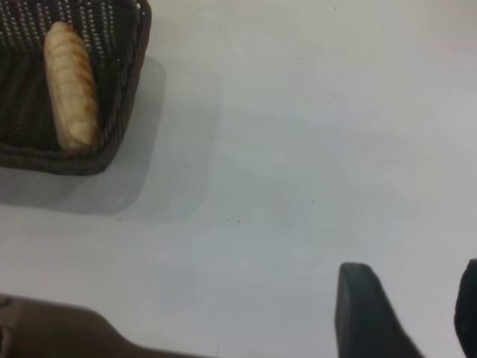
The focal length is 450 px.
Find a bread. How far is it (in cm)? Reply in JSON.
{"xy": [70, 86], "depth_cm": 40.9}
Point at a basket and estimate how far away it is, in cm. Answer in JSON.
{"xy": [118, 112], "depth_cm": 38.1}
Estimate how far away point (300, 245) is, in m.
0.437
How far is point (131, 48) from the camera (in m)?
0.409
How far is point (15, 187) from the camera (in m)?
0.448
